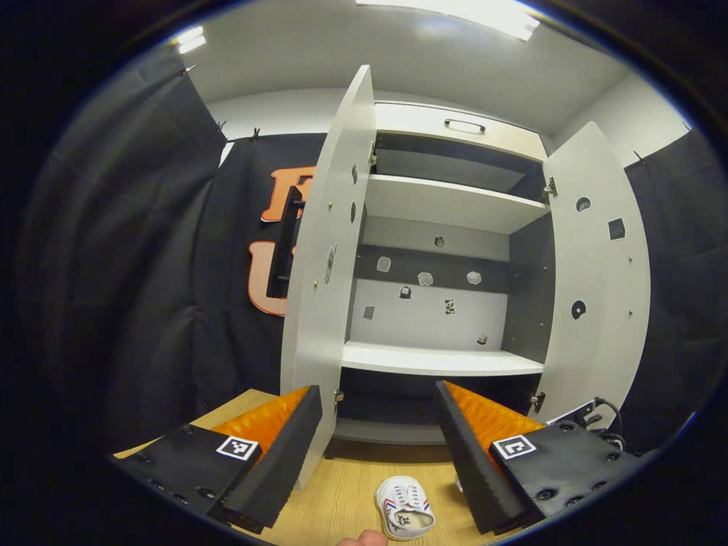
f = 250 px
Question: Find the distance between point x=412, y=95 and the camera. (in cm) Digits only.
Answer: 157

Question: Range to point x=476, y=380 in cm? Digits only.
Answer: 61

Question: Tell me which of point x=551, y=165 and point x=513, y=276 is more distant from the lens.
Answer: point x=513, y=276

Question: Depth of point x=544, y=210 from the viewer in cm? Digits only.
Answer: 46

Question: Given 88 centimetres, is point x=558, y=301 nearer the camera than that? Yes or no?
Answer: yes

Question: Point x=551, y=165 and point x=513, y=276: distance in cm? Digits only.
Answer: 40

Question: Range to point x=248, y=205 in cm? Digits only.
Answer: 93

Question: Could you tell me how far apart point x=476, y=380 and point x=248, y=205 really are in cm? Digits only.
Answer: 114

